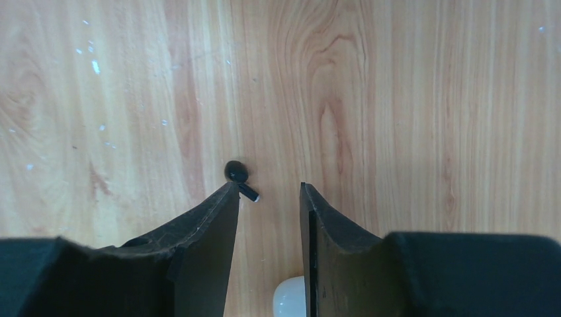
1. what is distance of the black earbud to the camera
Give it in millimetres. Format: JSON
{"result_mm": 182}
2. do i go right to grab the black earbud? Format: JSON
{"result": false}
